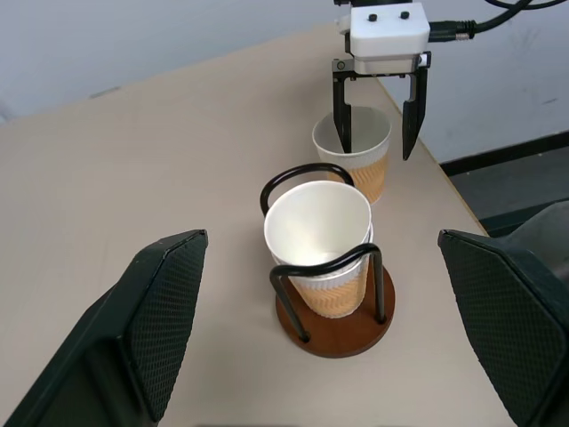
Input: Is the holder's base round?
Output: Yes, it's round
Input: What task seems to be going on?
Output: Robot grippers seem to be placing paper cups into or taking them from a holder.
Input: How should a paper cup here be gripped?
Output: Gently, to avoid crushing it
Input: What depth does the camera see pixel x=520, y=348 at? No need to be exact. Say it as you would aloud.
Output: seven centimetres
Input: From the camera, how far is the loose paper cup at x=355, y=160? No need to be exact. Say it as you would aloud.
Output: thirty-two centimetres
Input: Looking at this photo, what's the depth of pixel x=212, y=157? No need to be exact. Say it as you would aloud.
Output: forty-six centimetres
